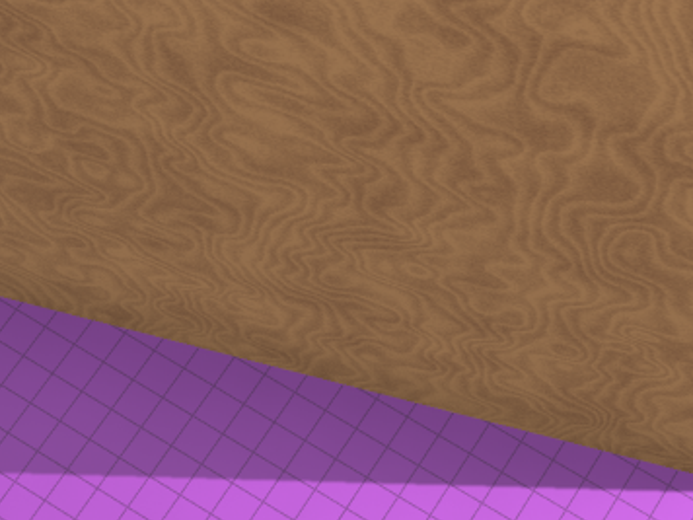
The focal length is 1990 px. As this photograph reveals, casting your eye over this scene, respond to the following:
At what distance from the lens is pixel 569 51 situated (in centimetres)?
35.8

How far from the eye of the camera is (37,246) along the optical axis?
541 mm

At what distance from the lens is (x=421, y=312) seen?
50.0 centimetres

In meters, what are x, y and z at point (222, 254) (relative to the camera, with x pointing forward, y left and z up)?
(0.505, 0.031, 0.001)

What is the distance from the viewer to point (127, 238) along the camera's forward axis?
0.515 m

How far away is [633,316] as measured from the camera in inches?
18.16

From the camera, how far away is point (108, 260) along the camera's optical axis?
0.534 metres

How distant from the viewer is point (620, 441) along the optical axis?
54.4 centimetres

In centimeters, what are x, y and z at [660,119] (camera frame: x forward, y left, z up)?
(37.1, -5.9, 2.6)

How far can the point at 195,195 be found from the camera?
475 mm

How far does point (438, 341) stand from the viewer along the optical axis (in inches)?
20.30

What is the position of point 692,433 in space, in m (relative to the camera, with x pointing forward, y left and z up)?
(0.521, -0.091, -0.046)
